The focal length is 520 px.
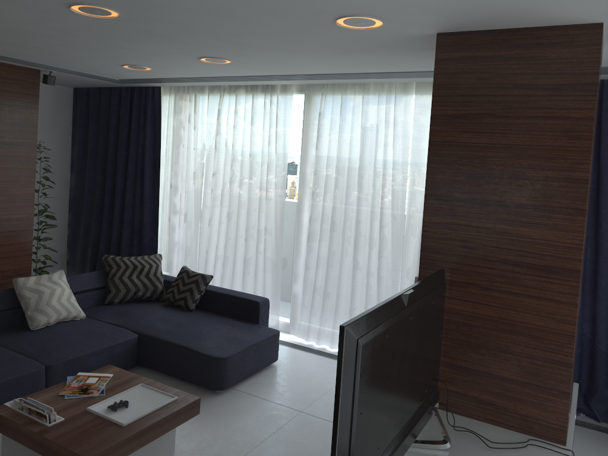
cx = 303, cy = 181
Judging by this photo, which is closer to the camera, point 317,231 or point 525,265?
point 525,265

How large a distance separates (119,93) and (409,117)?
12.2 feet

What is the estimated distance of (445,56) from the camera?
284 centimetres

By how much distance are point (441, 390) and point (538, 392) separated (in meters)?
0.49

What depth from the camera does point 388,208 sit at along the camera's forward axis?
480 centimetres

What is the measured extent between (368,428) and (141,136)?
5144 millimetres

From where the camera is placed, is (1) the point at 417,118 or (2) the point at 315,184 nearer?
(1) the point at 417,118

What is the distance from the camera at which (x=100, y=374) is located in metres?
3.36

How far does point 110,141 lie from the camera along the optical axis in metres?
6.50

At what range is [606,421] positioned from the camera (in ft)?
12.7

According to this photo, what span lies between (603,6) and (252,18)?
1.67 meters

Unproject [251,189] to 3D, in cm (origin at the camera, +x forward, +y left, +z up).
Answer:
(556, 56, -9)

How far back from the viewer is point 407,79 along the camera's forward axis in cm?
446

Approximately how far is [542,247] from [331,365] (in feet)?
8.61

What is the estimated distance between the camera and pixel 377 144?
481 centimetres

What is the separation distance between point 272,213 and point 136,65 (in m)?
1.97

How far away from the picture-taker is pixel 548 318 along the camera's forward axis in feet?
8.51

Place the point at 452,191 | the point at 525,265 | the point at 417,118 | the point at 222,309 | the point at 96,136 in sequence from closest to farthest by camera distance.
the point at 525,265, the point at 452,191, the point at 417,118, the point at 222,309, the point at 96,136

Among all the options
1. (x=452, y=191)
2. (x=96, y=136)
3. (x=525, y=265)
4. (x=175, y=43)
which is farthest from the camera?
(x=96, y=136)

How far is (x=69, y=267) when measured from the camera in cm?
697

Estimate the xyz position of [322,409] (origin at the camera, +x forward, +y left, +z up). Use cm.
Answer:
(383, -13, -167)

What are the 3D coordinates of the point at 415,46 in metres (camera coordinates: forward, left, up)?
(3.21, -0.68, 0.83)

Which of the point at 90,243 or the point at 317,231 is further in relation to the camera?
the point at 90,243
